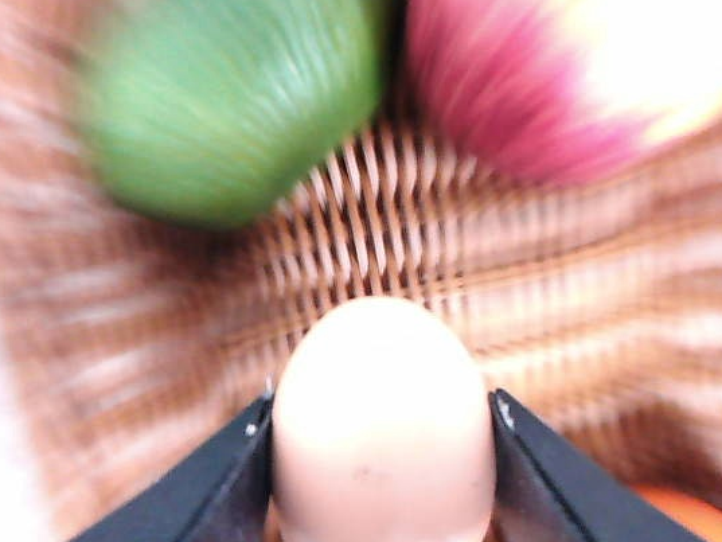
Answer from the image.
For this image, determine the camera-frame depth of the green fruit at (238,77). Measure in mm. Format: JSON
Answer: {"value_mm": 128}
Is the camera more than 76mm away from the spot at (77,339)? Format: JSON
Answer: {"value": true}
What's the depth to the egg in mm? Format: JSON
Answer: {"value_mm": 96}
